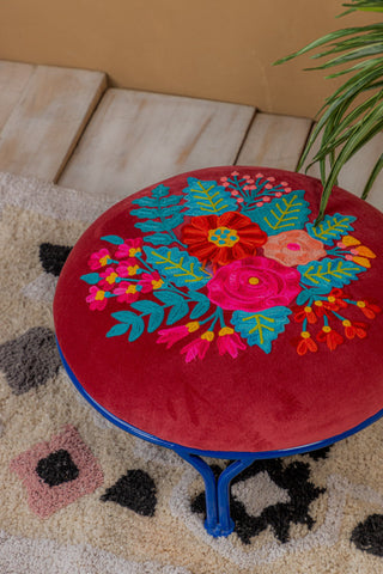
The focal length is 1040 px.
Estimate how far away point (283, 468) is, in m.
1.345
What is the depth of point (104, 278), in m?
1.243
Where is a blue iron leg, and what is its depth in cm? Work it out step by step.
Pixel: (217, 492)
Edges: (200, 457), (222, 535)
Size in pixels = √((222 − 200)² + (535 − 457)²) = 81 px
Real size ≈ 9.7 cm
Depth = focal length × real size ÷ size in pixels = 1040 × 9.7 ÷ 81 = 124.5 cm
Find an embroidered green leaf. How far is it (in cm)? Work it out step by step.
Pixel: (329, 273)
Edges: (301, 274), (365, 269)
Size in pixels = √((365 − 301)² + (274 − 269)²) = 64 px
Real size ≈ 7.6 cm
Depth = focal length × real size ÷ size in pixels = 1040 × 7.6 ÷ 64 = 123.5 cm
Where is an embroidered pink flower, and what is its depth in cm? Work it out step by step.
Pixel: (254, 285)
Edges: (207, 288), (298, 281)
Size in pixels = √((298 − 207)² + (288 − 281)²) = 91 px
Real size ≈ 10.6 cm
Depth = focal length × real size ÷ size in pixels = 1040 × 10.6 ÷ 91 = 121.1 cm
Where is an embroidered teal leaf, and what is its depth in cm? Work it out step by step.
Pixel: (177, 267)
Edges: (144, 249), (206, 282)
Size in pixels = √((206 − 144)² + (282 − 249)²) = 70 px
Real size ≈ 8.4 cm
Depth = focal length × real size ÷ size in pixels = 1040 × 8.4 ÷ 70 = 124.8 cm
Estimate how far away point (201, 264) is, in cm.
124.3
